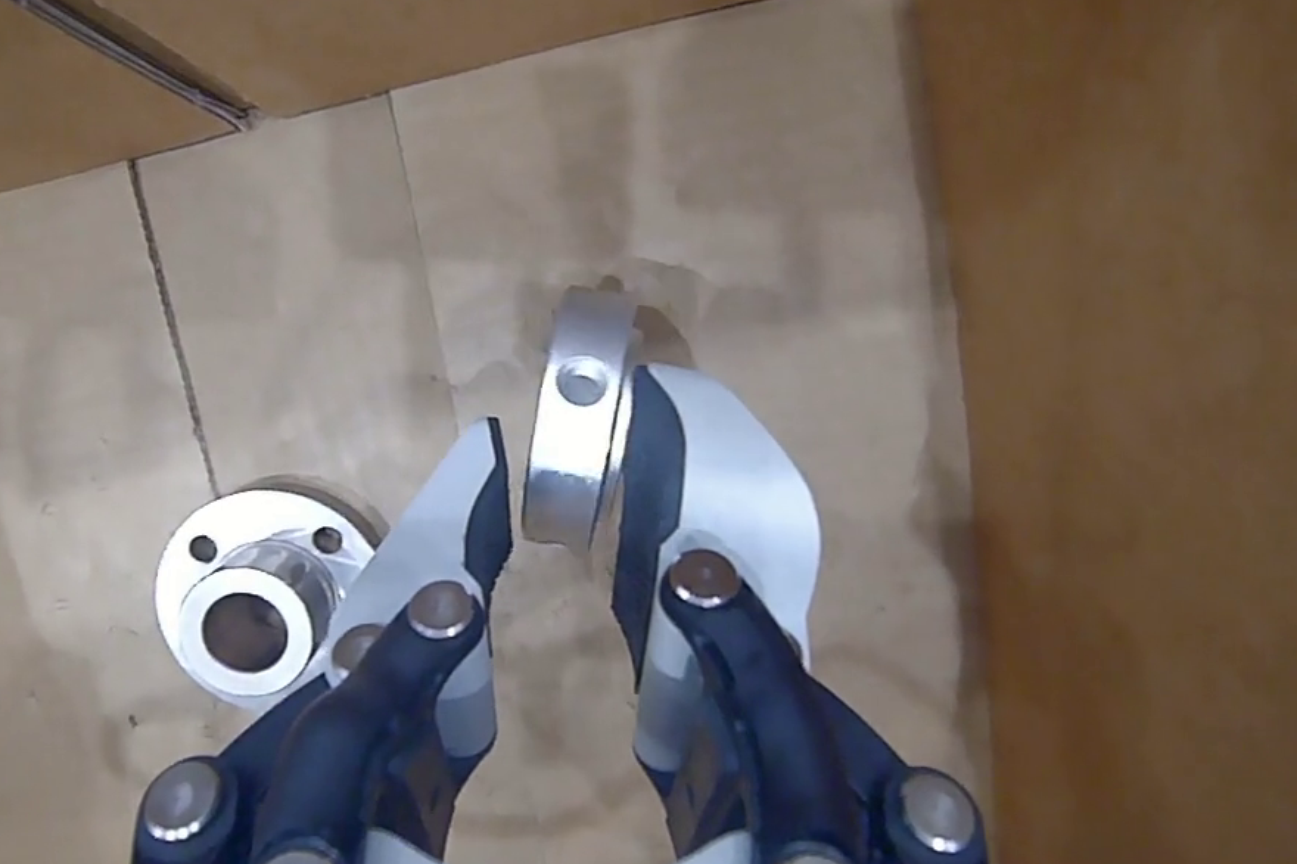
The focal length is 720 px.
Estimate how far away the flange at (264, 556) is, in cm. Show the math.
Real size ≈ 4.9 cm
Edges: (194, 679), (304, 489)
Size in pixels = √((304 − 194)² + (679 − 489)²) = 220 px
Distance = focal length × real size ÷ size in pixels = 720 × 4.9 ÷ 220 = 16.0 cm
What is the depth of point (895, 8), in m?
0.15
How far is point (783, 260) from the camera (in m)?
0.16
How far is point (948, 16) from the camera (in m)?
0.14
